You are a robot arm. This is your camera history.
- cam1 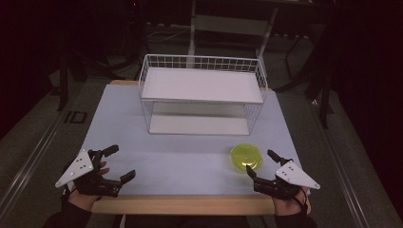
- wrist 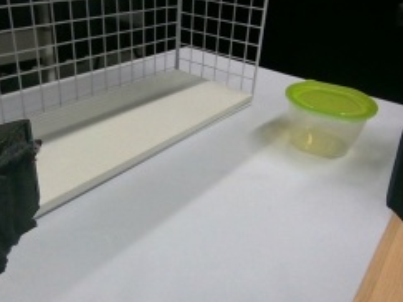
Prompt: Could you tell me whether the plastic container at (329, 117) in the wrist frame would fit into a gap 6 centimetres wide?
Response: Nope

